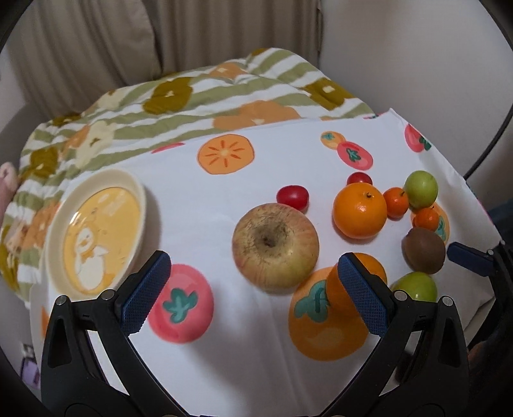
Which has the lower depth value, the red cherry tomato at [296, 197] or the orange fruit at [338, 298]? the orange fruit
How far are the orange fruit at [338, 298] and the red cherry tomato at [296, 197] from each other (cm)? 11.2 centimeters
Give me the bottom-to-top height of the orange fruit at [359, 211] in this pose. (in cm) 4.8 centimeters
